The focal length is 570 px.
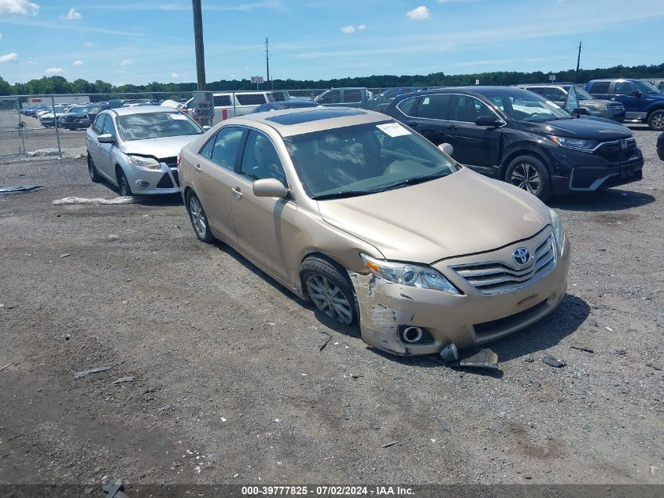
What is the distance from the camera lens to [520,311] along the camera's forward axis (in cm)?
415

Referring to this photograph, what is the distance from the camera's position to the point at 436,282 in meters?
3.90

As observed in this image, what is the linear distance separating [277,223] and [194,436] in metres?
2.14

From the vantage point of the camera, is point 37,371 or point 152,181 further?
point 152,181

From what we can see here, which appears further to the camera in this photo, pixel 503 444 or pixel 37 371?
pixel 37 371

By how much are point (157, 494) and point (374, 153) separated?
3558mm

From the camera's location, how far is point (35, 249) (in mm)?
7470

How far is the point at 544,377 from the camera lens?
389 centimetres

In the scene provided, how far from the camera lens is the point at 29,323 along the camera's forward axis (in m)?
5.19

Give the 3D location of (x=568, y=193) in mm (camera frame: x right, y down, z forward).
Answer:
(3522, -832, 8526)

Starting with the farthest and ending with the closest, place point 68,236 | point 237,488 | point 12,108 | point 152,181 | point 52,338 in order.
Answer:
point 12,108 > point 152,181 > point 68,236 > point 52,338 > point 237,488

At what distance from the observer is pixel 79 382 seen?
4.12 meters

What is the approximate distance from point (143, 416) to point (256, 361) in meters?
0.94

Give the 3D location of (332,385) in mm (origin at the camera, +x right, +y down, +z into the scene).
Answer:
(3, 938, 3943)

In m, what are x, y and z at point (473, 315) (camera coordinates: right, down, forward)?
(0.97, 0.45, 3.93)

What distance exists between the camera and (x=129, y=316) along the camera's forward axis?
5.24 meters

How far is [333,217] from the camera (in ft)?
14.8

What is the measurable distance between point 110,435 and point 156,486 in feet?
2.06

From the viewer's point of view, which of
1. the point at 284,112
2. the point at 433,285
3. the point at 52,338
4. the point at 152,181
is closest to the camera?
the point at 433,285

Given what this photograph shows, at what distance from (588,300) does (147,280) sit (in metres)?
4.41

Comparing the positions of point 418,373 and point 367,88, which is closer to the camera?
point 418,373

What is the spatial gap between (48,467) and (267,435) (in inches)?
48.7

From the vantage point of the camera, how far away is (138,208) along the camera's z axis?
32.0 ft
